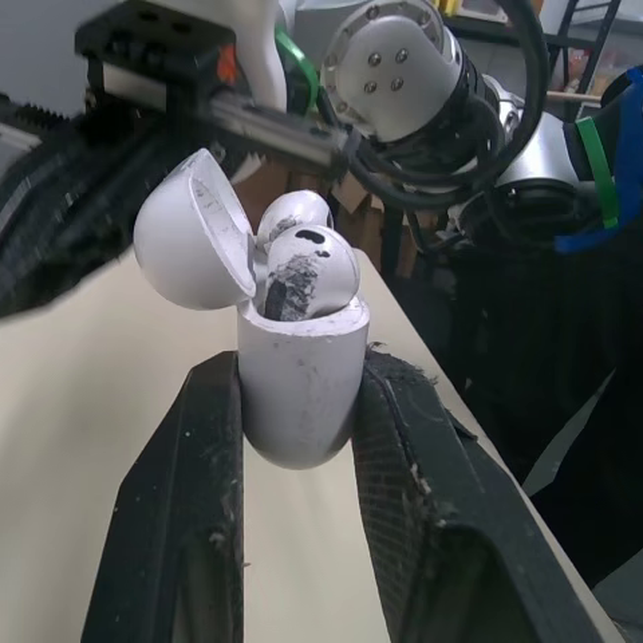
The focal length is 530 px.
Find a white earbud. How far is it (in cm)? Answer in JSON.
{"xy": [312, 268], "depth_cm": 7.7}
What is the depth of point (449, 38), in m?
0.21
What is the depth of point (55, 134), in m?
0.13
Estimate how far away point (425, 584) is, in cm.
6.1
